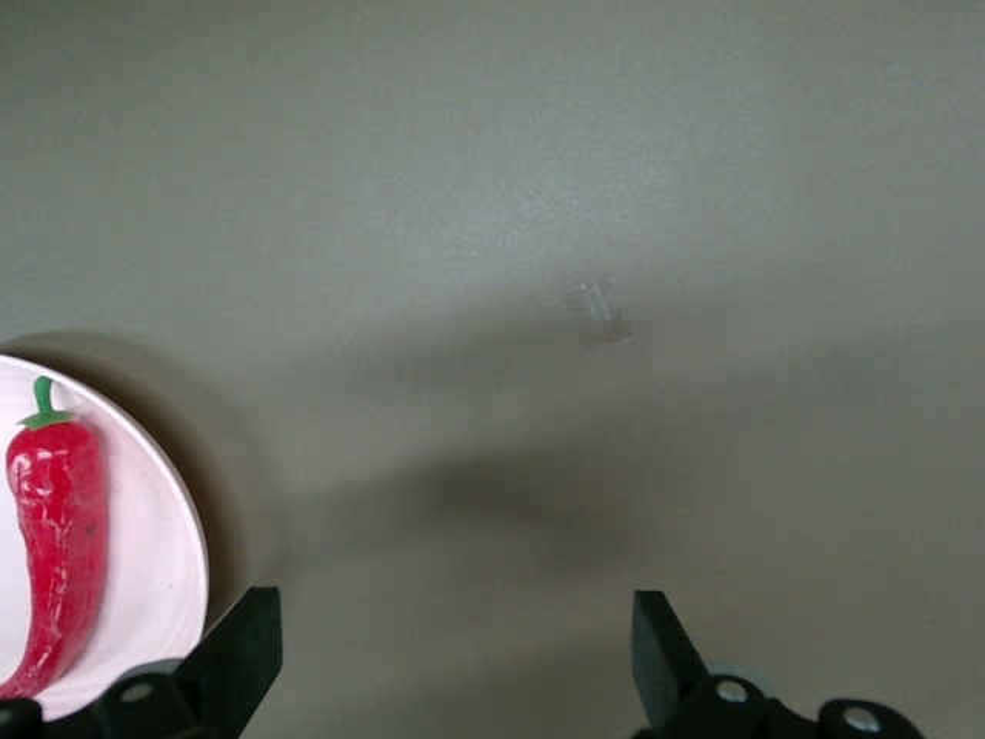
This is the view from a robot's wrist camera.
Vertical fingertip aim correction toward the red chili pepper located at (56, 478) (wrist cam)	Up
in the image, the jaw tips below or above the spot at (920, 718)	Above
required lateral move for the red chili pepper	Left
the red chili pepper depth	25.2 centimeters
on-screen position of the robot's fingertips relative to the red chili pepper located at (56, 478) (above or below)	Below
